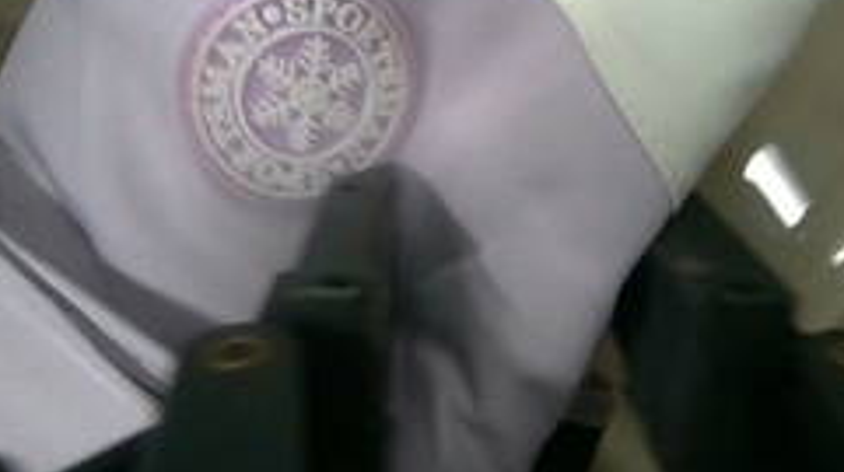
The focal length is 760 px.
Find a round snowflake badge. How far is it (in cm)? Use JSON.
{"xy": [302, 92], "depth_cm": 8.7}
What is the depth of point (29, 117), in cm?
9.5
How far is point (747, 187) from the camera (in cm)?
16.2
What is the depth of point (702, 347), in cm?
7.6
